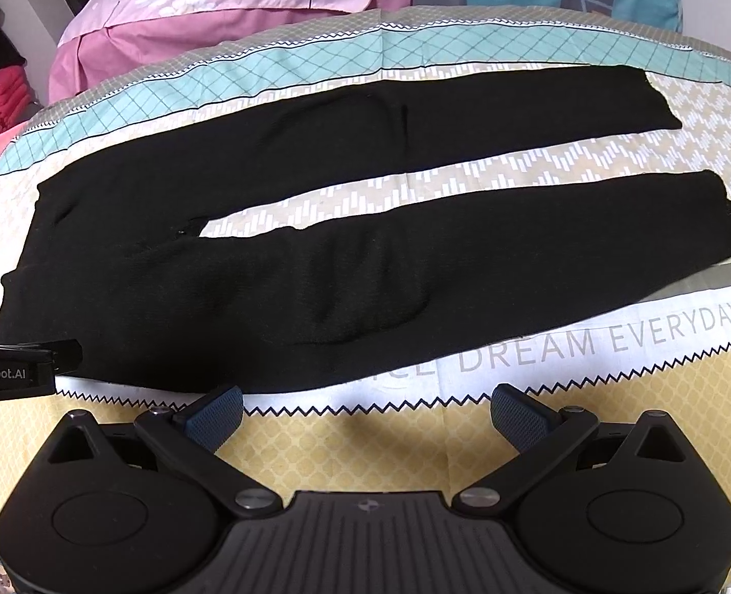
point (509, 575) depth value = 0.039 meters
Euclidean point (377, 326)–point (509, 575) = 0.196 meters
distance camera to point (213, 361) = 0.254 meters
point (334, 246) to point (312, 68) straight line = 0.275 meters
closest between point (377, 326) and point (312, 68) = point (377, 326)
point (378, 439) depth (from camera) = 0.215 meters
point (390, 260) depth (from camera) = 0.234 meters
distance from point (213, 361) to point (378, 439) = 0.127 meters
